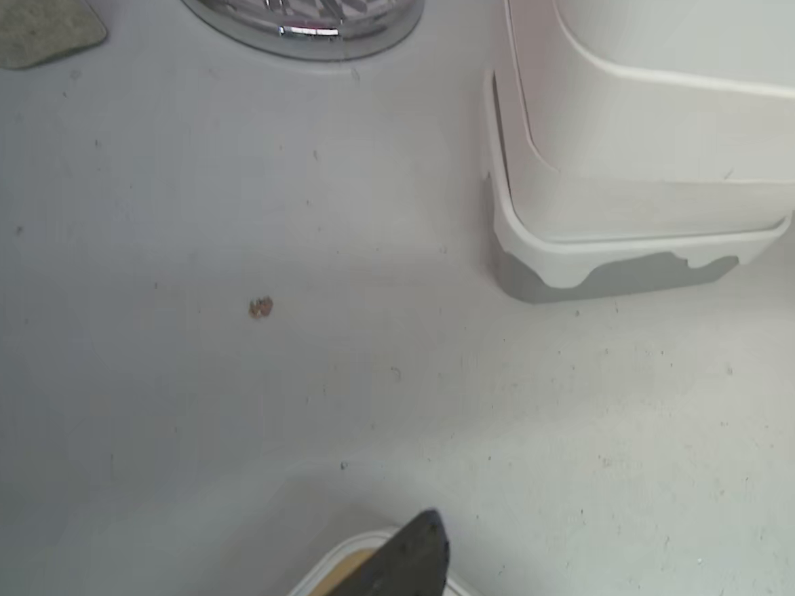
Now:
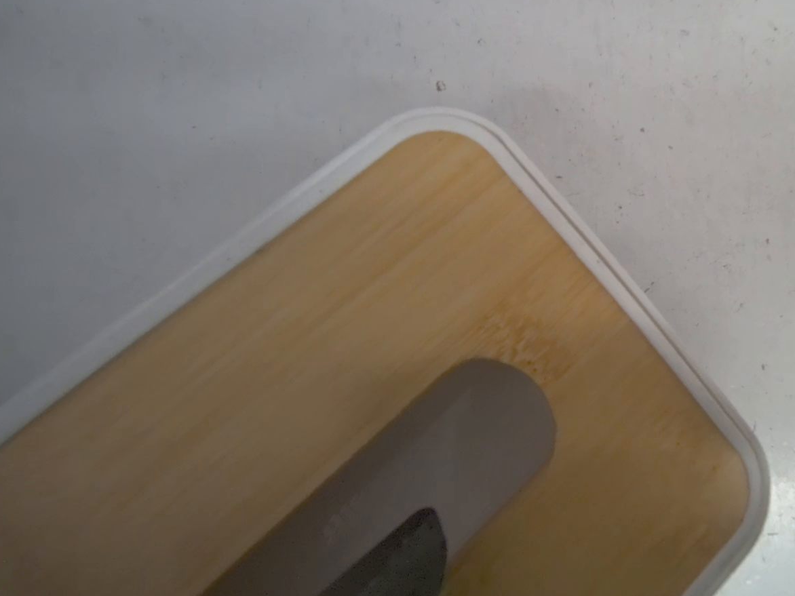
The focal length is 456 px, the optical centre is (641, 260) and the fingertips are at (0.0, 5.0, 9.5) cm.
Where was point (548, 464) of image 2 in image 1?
out of view
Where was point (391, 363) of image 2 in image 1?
out of view
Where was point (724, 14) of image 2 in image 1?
[539, 367]
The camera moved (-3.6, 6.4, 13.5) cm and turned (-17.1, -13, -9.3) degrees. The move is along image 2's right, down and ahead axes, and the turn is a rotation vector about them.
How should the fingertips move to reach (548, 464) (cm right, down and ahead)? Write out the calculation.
In image 1: out of view, so can't triangulate
Depth by eye ≈ 11.9 cm
Right of the camera ≈ -2.5 cm
Down from the camera ≈ 5.0 cm
From the fingertips = (right, down, depth) - fingertips = (-2.5, 5.0, 11.9) - (0.0, 5.0, 9.5) = (-2.5, 0.0, 2.4) cm
Would the fingertips close on that exact spot? no
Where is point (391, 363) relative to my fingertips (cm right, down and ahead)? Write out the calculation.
In image 1: out of view, so can't triangulate
Depth by eye ≈ 11.7 cm
Right of the camera ≈ -6.5 cm
Down from the camera ≈ 2.5 cm
From the fingertips = (right, down, depth) - fingertips = (-6.5, 2.5, 11.7) - (0.0, 5.0, 9.5) = (-6.5, -2.5, 2.2) cm
Would the fingertips close on that exact spot? no
